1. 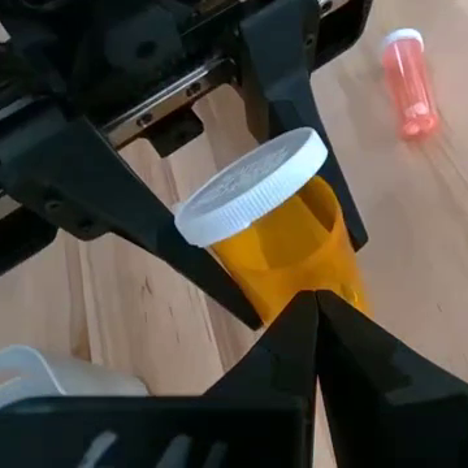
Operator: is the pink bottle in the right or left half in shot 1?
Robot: right
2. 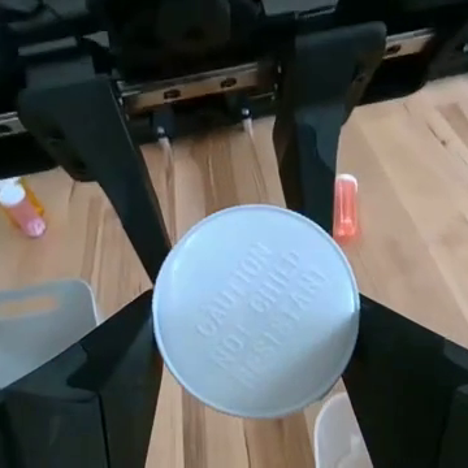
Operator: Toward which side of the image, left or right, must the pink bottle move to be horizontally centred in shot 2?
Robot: right
